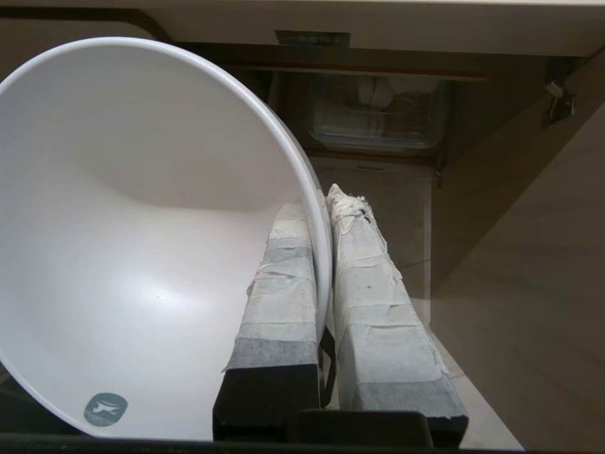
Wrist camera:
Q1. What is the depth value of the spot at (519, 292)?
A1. 20.4 inches

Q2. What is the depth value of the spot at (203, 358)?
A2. 6.0 inches

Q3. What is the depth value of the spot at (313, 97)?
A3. 36.3 inches

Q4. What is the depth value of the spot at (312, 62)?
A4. 28.0 inches

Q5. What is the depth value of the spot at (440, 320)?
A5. 39.5 inches

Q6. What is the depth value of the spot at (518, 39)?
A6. 12.9 inches

